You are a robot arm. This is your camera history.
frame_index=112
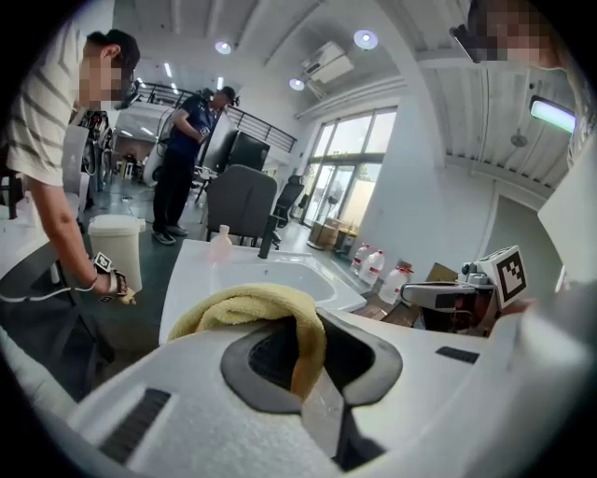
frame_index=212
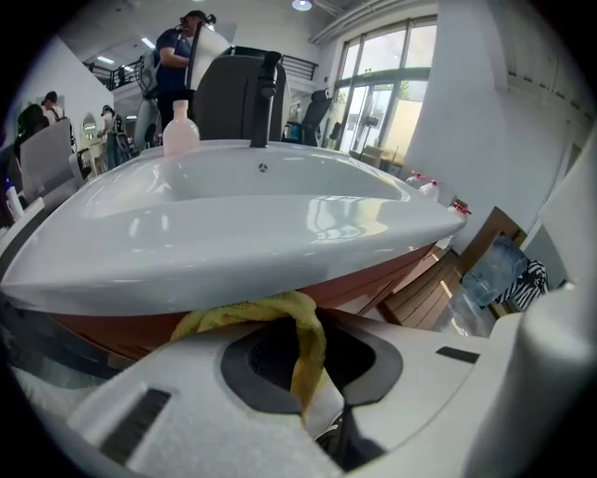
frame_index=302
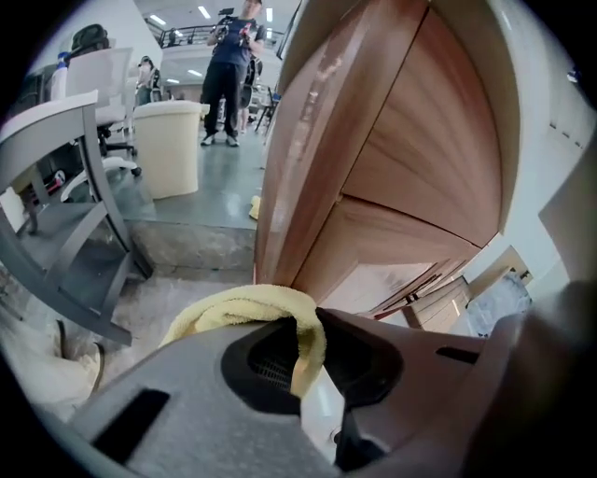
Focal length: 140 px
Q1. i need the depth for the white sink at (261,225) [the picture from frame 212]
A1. Around 0.07 m

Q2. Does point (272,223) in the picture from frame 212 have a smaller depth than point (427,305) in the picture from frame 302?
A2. Yes

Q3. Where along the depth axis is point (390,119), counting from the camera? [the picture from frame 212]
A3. Around 2.25 m

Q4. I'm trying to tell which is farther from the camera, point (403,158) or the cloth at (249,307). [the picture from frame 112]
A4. Point (403,158)

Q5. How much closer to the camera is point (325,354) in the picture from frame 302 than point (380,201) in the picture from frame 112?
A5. 2.72 m

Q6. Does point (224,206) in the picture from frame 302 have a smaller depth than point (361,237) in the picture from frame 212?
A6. No

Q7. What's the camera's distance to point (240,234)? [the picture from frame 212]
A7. Around 0.06 m

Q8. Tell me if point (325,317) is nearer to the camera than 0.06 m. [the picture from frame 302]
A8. No

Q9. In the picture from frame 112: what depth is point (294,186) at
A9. Around 2.04 m

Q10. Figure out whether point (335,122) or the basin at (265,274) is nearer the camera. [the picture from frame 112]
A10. The basin at (265,274)

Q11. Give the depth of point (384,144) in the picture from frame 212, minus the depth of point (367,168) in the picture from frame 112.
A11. -0.79 m

